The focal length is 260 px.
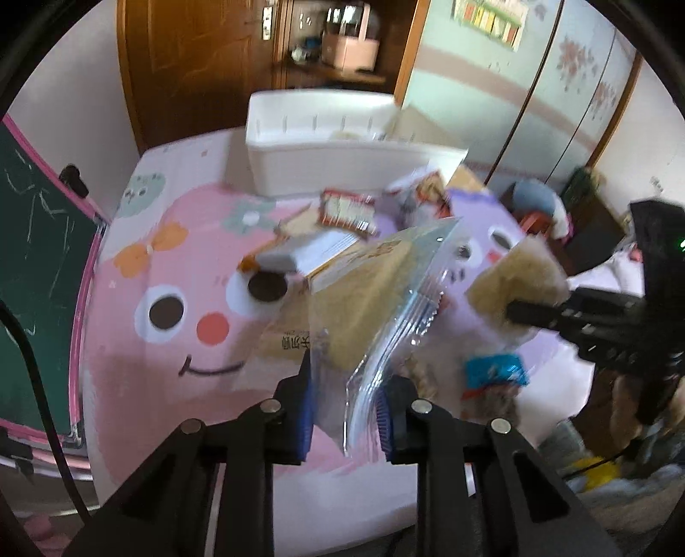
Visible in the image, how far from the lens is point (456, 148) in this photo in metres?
0.342

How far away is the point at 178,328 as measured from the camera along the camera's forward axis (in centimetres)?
21.8

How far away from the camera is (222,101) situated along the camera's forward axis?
1.065m

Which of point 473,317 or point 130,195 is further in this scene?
point 130,195

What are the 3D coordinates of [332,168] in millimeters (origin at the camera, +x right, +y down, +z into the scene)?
(-11, -153, 304)

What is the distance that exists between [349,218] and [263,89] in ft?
4.484

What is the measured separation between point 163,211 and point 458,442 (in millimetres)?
400

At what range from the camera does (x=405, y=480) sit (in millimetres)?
172

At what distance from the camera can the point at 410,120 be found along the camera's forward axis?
0.433 meters

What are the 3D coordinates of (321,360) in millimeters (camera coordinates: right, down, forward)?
(-8, 28, 104)

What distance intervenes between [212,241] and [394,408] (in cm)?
27.6

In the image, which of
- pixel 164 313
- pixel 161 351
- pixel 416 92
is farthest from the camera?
pixel 416 92

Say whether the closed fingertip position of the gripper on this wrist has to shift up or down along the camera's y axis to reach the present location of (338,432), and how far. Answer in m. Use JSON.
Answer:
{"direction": "down", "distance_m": 0.019}

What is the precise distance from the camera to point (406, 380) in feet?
0.308

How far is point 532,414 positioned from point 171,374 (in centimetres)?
37.1

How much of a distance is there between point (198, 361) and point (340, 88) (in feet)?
4.676

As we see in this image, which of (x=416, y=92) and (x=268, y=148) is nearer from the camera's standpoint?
(x=268, y=148)

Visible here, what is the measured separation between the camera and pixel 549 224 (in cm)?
125.3

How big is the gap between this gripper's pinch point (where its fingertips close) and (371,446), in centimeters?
11.0

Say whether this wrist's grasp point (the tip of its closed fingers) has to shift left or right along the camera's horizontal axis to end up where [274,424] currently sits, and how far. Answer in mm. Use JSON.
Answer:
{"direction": "left", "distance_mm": 20}

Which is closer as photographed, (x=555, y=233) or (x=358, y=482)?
(x=358, y=482)

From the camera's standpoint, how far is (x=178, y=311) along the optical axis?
227mm

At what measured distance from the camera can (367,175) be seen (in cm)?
32.6

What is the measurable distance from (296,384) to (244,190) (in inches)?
12.58

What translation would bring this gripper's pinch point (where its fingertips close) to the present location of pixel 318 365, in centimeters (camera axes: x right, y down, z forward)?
(-0.9, -0.5, -2.7)

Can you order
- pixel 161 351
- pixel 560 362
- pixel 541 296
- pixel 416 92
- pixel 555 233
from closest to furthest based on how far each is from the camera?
pixel 541 296 < pixel 161 351 < pixel 560 362 < pixel 416 92 < pixel 555 233

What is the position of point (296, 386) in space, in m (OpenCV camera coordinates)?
(-0.016, 0.035, 0.091)
